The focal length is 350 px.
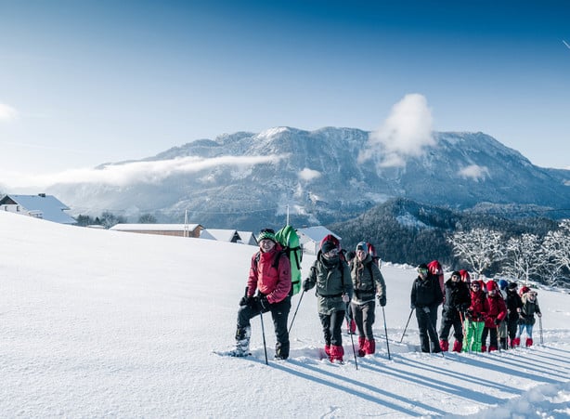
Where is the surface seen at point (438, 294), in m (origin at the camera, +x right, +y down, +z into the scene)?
(3.18, 1.77, 7.34)

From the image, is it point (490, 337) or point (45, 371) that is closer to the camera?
point (45, 371)

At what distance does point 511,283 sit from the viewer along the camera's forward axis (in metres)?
10.1

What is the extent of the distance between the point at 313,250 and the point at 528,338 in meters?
59.7

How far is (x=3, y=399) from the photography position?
3.22 m

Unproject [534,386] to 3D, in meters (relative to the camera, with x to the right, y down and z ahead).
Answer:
(3.73, 2.64, 5.31)

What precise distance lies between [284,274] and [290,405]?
68.1 inches

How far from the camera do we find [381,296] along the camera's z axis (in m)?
6.36

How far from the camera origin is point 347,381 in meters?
4.76

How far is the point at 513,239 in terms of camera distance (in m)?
58.2

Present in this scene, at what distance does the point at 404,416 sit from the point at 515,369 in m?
3.70

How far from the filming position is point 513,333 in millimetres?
10172

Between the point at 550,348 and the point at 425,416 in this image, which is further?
the point at 550,348

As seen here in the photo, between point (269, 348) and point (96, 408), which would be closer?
point (96, 408)

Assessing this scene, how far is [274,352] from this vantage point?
5.84 meters

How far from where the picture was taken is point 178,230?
5831 centimetres

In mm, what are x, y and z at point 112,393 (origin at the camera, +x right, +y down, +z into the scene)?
(-1773, 1892, 3652)

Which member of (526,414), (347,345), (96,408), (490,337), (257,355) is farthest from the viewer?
(490,337)

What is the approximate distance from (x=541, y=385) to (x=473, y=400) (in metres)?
1.69

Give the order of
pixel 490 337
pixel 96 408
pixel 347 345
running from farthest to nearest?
pixel 490 337
pixel 347 345
pixel 96 408

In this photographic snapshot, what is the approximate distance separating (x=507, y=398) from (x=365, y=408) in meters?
2.18

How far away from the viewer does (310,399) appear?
4.12m

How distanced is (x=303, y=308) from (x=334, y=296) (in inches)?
183
